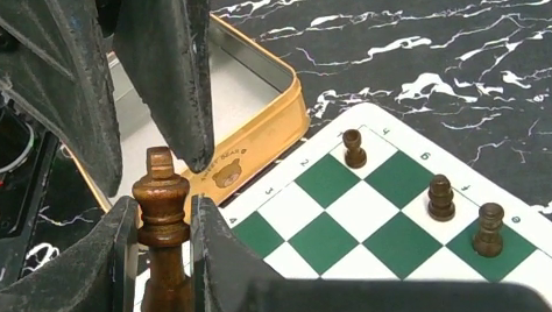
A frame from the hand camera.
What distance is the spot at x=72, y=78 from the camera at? 5.7 in or so.
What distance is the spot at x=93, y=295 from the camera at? 2.8 in or so.
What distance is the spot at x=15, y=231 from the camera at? 17.4 in or so.
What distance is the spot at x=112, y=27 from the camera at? 7.5 in or so.
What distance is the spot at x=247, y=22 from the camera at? 21.2 in or so.
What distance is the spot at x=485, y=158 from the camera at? 15.1 in or so.
